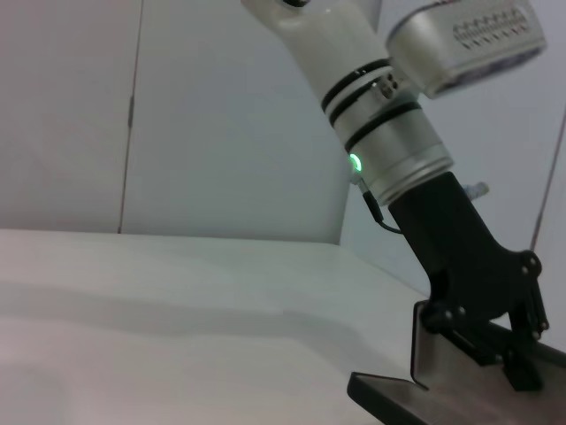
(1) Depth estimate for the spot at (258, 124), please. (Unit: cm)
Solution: 84.0 centimeters
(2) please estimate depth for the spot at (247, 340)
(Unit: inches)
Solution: 19.9 inches
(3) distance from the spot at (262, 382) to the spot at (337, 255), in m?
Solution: 0.430 meters
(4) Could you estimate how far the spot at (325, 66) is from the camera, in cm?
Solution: 36.0 centimeters
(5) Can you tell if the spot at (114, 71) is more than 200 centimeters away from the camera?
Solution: no
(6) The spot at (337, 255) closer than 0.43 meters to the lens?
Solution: no
